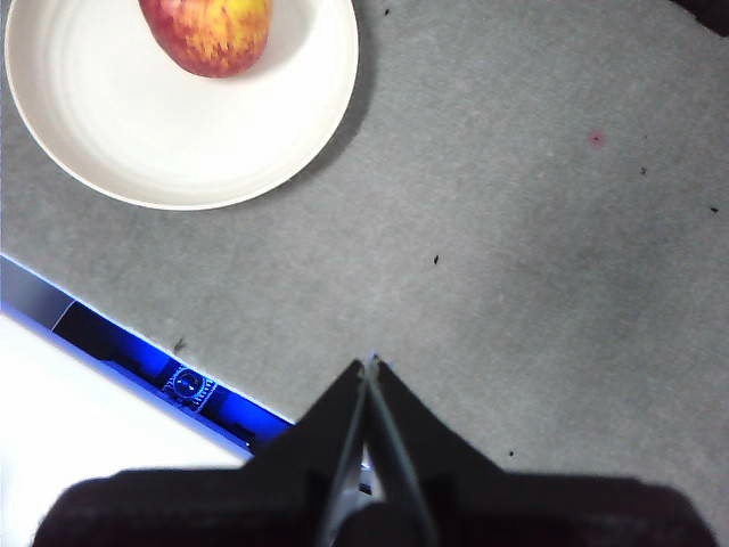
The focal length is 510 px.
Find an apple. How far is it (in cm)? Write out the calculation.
Position in the image: (213, 39)
Edge pixels: (156, 38), (267, 38)
Apparent size = 267 - 156 = 111 px
Real size ~ 5.9 cm
Distance from the camera = focal length * real size / apparent size = 510 * 5.9 / 111 = 27.1 cm
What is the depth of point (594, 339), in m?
0.324
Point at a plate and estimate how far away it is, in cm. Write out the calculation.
Position in the image: (157, 136)
Edge pixels: (17, 104), (346, 104)
Apparent size = 346 - 17 = 329 px
Real size ~ 18.9 cm
Distance from the camera = focal length * real size / apparent size = 510 * 18.9 / 329 = 29.3 cm
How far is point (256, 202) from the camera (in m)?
0.319
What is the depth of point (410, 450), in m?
0.079
